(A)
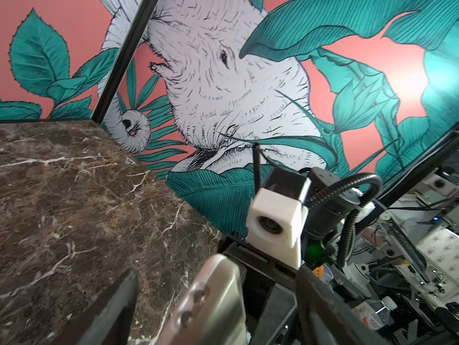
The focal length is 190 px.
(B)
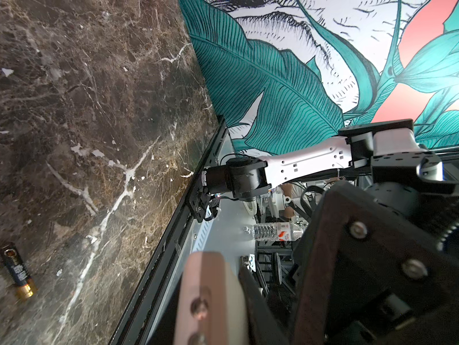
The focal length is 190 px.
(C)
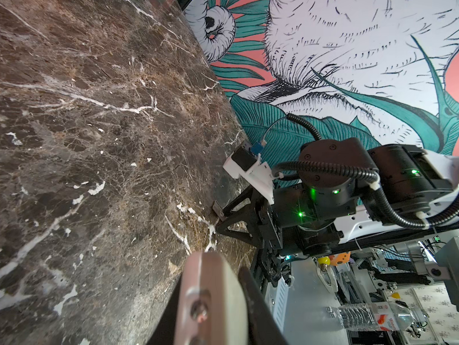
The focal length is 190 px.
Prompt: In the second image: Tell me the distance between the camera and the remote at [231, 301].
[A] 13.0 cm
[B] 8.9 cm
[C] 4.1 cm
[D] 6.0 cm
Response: [D] 6.0 cm

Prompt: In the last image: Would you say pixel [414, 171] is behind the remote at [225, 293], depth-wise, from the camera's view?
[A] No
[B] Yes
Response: [B] Yes

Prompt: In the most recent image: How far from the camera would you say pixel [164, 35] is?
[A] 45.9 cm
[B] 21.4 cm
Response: [A] 45.9 cm

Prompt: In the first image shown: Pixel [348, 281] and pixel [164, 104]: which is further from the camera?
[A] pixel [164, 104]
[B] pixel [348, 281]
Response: [B] pixel [348, 281]

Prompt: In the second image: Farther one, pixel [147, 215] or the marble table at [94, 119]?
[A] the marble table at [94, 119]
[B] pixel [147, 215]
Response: [B] pixel [147, 215]

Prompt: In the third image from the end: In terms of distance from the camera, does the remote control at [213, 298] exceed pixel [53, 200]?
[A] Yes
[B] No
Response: [B] No

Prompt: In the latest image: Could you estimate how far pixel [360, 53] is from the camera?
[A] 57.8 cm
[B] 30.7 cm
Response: [A] 57.8 cm

